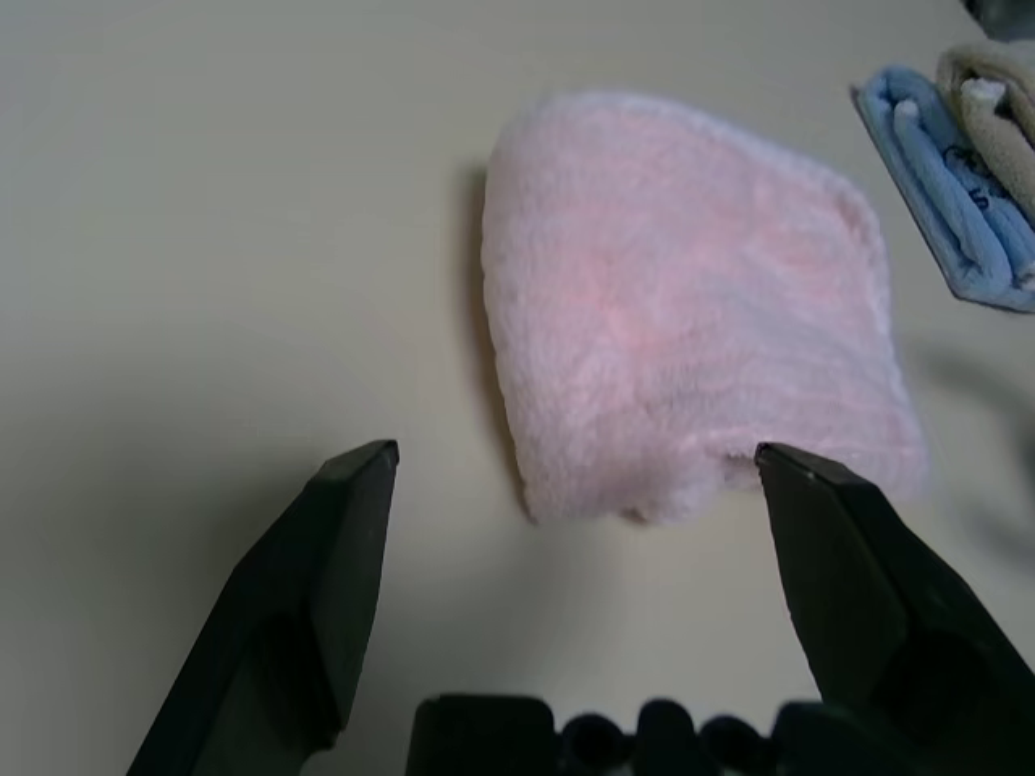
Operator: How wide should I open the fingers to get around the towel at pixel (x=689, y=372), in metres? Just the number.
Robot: 0.117
